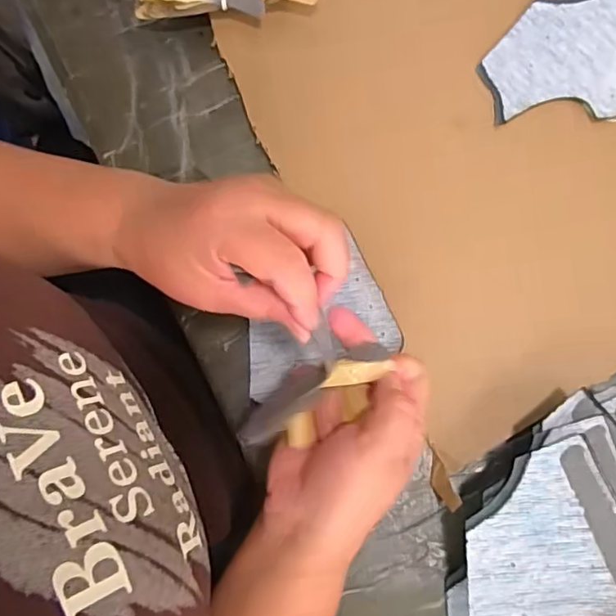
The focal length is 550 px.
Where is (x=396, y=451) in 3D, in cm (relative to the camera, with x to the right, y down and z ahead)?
(4.6, 7.2, 27.7)

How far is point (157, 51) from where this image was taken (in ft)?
1.41

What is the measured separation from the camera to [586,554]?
0.30 m

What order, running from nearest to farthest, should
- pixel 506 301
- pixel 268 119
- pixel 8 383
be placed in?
1. pixel 8 383
2. pixel 506 301
3. pixel 268 119

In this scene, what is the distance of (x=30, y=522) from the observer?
229 mm

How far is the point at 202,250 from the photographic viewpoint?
0.866 feet

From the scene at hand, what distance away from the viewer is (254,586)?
29.3cm

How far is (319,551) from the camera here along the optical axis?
0.904 ft

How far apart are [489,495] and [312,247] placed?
0.600 feet

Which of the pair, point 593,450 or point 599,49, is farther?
point 599,49

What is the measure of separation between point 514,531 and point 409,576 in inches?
3.05

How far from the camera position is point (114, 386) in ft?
0.95

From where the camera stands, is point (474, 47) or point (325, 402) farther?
point (474, 47)

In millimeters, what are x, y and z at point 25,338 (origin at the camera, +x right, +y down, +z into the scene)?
(-127, 13, 263)

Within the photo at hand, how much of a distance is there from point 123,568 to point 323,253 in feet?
0.54

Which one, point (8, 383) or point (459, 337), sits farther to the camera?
point (459, 337)

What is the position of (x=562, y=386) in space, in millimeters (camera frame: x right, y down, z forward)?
(170, 52, 352)

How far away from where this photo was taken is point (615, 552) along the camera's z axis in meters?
0.30

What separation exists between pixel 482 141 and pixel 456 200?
50mm

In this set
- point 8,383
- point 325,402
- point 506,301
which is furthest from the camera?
point 506,301

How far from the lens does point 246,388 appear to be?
0.38 meters

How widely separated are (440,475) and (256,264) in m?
0.19

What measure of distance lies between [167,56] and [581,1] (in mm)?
319
